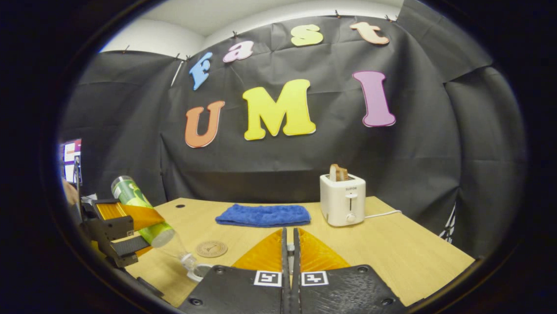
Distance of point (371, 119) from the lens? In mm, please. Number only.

525

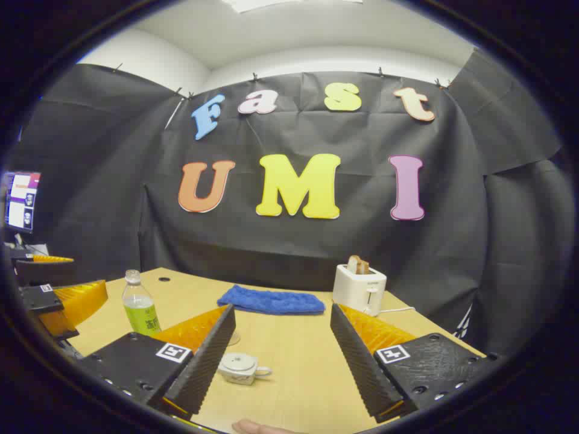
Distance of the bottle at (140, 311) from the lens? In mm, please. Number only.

213

